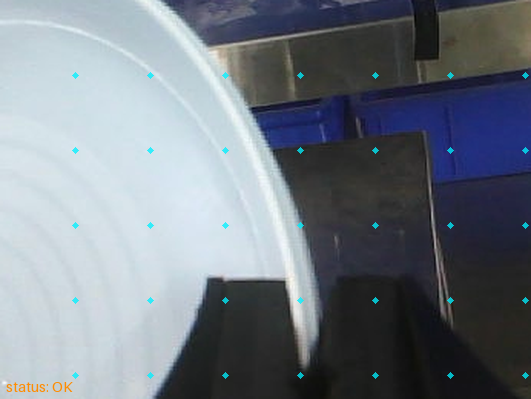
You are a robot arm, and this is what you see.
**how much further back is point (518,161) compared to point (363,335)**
About 102.1 cm.

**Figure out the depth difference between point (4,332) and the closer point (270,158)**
About 3.8 cm.

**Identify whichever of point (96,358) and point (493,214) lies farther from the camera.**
Point (493,214).

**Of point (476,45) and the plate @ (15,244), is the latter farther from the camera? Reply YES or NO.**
NO.

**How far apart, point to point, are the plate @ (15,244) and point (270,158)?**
About 6.6 cm.

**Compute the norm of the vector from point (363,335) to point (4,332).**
About 9.3 cm.

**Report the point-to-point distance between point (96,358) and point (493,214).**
About 99.2 cm.

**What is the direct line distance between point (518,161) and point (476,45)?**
About 62.4 cm.

